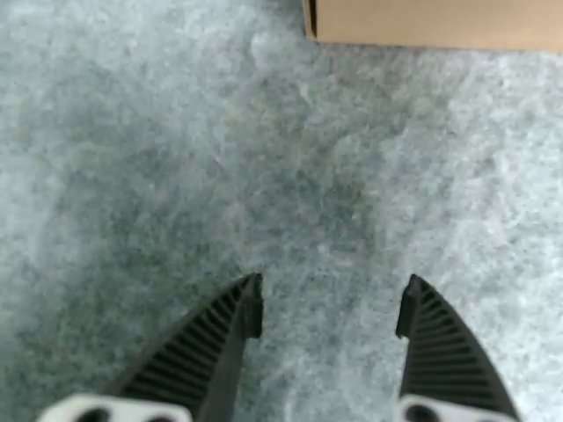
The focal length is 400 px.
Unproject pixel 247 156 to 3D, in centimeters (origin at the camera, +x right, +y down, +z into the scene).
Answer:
(-1.7, -2.0, 14.8)

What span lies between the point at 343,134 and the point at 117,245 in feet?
0.304

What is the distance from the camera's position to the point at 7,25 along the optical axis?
0.166 meters

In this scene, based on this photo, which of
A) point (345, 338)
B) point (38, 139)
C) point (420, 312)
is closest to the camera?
point (420, 312)

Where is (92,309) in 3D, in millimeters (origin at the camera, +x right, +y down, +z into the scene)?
(-71, 35, 141)

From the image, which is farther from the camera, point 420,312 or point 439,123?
point 439,123

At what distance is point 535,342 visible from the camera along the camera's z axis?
13.0 centimetres

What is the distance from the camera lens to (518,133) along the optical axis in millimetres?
143

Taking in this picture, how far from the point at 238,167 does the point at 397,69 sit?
71 millimetres

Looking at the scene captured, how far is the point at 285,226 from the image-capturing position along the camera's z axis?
0.467ft

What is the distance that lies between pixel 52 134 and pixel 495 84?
0.170 metres

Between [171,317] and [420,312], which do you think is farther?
[171,317]

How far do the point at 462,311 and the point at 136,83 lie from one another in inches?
5.79

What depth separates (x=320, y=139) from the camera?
0.148 metres

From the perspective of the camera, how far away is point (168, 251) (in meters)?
0.143

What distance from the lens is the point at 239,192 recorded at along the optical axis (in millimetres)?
146

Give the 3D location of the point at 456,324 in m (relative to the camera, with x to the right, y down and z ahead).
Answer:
(0.041, 0.028, 0.099)

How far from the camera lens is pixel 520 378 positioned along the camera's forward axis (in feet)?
0.421

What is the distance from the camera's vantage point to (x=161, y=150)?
0.495 feet

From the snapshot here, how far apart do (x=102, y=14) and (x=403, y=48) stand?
12.3 cm

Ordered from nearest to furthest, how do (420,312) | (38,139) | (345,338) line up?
1. (420,312)
2. (345,338)
3. (38,139)

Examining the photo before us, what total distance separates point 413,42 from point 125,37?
114mm
